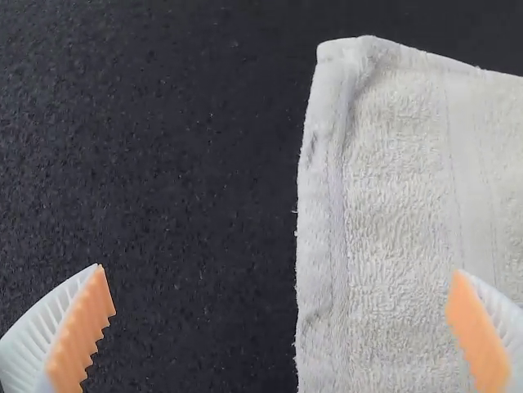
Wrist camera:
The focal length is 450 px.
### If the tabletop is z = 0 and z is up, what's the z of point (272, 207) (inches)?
0.0 inches

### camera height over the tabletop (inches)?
6.4 inches

